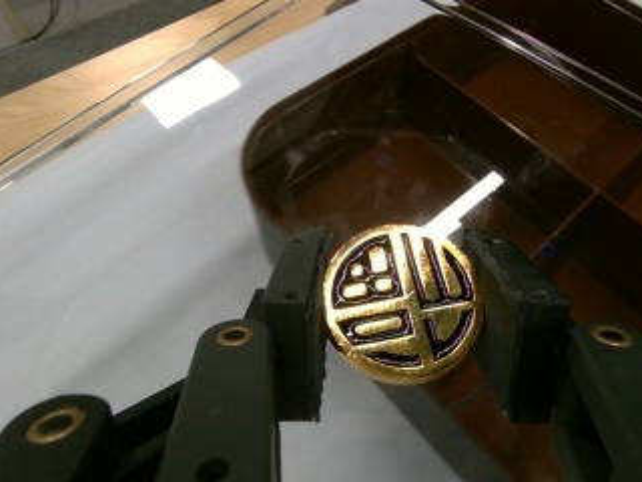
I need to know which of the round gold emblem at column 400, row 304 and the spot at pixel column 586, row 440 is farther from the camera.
The round gold emblem at column 400, row 304 is the more distant one.
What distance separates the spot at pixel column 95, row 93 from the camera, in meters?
Its depth is about 0.321 m.
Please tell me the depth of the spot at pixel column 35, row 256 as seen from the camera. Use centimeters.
Its depth is about 24.7 cm.
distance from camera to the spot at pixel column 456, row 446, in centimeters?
Close to 16.5 cm.
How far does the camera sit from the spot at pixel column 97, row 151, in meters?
Depth: 0.282 m.
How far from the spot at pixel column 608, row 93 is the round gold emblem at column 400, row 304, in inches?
Estimated: 10.9 in.
